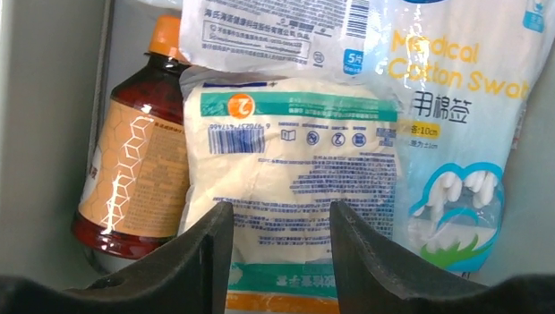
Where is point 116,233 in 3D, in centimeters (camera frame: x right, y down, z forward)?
(-6.4, 3.0, 15.4)

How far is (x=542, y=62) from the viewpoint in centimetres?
17.0

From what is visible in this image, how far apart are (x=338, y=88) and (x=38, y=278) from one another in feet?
0.453

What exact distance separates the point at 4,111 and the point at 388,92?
0.137m

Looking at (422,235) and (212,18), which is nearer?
(212,18)

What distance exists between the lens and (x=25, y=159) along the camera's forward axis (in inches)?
5.24

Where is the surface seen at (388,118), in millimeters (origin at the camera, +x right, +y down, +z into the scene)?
(45, -16, 158)

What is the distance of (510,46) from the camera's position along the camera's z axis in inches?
6.37

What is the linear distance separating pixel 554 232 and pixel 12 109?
207 mm

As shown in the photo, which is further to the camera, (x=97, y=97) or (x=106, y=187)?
(x=97, y=97)

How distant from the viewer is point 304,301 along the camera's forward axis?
152mm

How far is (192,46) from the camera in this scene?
0.440 feet

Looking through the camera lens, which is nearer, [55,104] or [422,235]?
[55,104]

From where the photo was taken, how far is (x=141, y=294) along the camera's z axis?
0.060 m

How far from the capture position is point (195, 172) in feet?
0.511

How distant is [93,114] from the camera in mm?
175

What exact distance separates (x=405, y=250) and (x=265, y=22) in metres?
0.098

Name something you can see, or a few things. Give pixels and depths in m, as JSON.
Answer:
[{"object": "cotton swab bag", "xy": [458, 108], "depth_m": 0.164}, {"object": "white gauze packet", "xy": [293, 162], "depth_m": 0.151}, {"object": "brown bottle", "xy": [136, 162], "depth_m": 0.153}]
